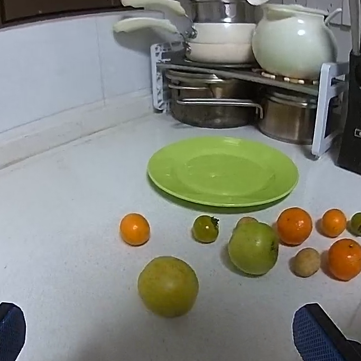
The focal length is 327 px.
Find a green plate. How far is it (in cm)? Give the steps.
Location: (222, 173)
Edges: (147, 163), (298, 181)
Size in pixels = sqrt((298 - 147)**2 + (181 - 163)**2) = 152 px
Physical size ~ 21.9 cm
Depth = focal length * physical size / size in pixels = 327 * 21.9 / 152 = 47.1 cm
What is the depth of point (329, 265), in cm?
29.0
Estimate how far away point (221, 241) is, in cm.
35.3
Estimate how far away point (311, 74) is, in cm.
46.7
